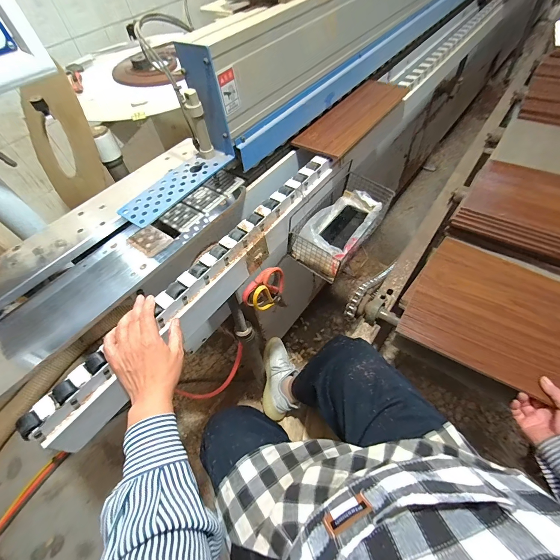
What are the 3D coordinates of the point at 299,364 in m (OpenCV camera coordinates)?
(0.088, 0.384, 1.322)

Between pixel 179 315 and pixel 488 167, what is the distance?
910 millimetres

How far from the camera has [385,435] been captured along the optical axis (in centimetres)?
49.6

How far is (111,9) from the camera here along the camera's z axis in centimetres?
171.7

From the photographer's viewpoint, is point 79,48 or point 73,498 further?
point 79,48

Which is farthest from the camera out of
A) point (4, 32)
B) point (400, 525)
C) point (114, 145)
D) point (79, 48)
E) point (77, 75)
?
point (79, 48)

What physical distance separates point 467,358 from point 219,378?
1.073 meters

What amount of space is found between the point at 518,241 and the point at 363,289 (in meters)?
0.387

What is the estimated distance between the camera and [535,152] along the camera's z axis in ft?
3.605

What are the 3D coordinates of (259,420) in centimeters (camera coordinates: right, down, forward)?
(-4.2, 28.5, 59.3)

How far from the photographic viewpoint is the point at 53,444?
1.301 ft

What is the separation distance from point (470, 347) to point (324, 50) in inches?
27.94

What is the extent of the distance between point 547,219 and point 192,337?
2.917 feet

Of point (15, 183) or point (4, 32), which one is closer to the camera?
point (4, 32)

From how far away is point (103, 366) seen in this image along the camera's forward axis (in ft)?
1.351

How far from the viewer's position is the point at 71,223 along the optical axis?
56.4 centimetres

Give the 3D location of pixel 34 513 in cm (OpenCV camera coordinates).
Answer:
(-90.3, 85.6, 107.0)

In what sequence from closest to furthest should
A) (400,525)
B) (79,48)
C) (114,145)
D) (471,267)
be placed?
1. (400,525)
2. (471,267)
3. (114,145)
4. (79,48)

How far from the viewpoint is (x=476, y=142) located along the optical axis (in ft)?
3.944

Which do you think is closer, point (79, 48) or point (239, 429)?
point (239, 429)

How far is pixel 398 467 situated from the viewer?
0.983ft

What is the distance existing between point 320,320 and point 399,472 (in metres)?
1.185

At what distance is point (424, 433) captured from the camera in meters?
0.486
